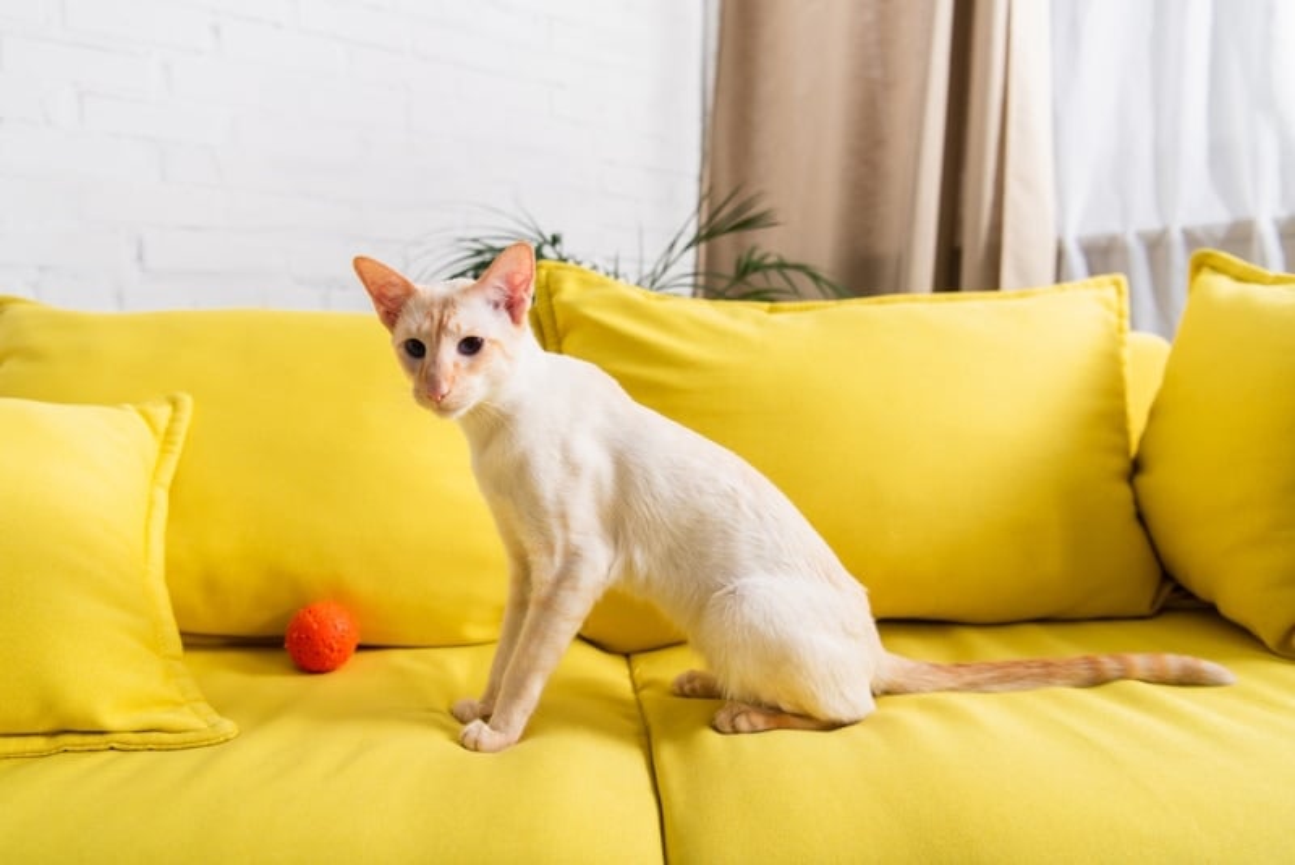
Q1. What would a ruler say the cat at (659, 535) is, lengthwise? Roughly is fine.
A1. 745 millimetres

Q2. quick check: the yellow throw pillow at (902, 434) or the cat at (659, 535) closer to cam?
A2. the cat

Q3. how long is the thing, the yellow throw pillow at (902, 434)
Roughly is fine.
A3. 602 millimetres

